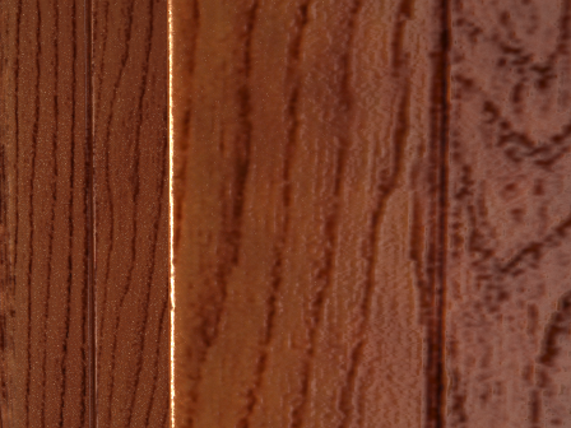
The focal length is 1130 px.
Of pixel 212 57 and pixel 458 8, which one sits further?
pixel 212 57

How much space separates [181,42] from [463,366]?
0.49 ft

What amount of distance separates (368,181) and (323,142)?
0.8 inches

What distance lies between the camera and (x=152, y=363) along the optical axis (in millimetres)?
1058

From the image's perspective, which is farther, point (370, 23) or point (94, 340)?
point (94, 340)

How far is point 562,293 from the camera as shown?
0.37 metres

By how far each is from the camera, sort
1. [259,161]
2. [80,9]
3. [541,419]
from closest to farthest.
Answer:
[541,419]
[259,161]
[80,9]

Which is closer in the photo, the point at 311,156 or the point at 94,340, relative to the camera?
the point at 311,156

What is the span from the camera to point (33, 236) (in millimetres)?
1092

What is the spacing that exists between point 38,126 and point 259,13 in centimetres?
72

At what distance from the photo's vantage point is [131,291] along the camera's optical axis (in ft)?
3.49

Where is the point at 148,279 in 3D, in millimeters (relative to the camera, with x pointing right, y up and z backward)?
(-129, -61, -1057)

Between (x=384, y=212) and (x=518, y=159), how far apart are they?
0.05 m

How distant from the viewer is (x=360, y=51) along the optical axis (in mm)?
391

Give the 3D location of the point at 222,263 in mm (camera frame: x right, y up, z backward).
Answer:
(-23, -18, -406)

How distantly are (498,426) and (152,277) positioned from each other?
0.70 meters

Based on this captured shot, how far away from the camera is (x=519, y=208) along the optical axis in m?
0.38

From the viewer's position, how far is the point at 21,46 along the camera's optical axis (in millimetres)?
1092

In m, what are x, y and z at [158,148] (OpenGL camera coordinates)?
(-0.12, 0.06, -1.05)

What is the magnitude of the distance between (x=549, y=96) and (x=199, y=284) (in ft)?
0.44

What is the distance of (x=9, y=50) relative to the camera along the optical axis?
43.1 inches

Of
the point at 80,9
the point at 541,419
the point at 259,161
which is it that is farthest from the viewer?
the point at 80,9

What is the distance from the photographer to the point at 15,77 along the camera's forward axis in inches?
43.1
